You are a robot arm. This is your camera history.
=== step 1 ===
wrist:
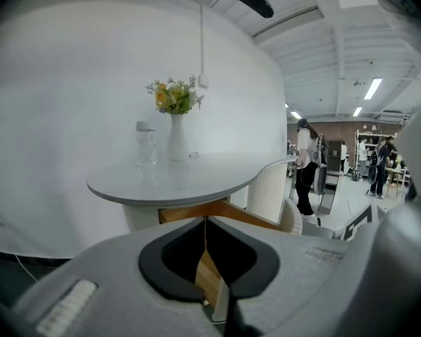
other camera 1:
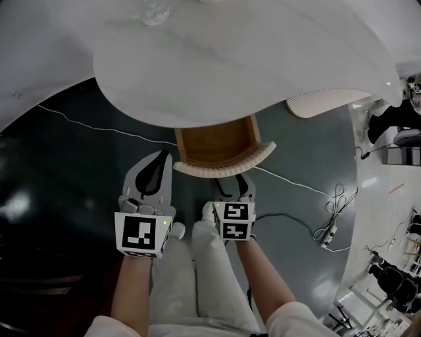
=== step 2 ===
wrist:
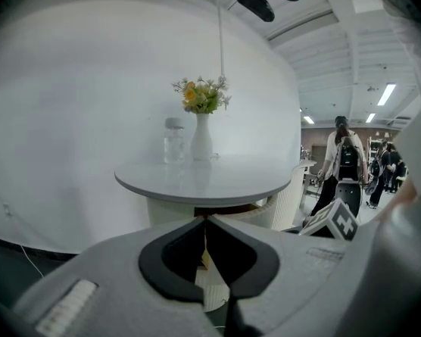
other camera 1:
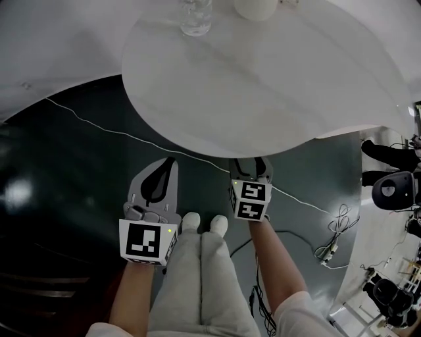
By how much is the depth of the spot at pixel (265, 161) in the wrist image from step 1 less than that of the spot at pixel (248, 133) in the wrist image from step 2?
21 in

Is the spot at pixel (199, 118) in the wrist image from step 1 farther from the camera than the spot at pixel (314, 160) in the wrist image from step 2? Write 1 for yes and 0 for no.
0

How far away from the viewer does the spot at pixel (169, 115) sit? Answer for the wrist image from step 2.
25 in

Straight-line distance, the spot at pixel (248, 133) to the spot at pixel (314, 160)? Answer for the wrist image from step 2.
83 in

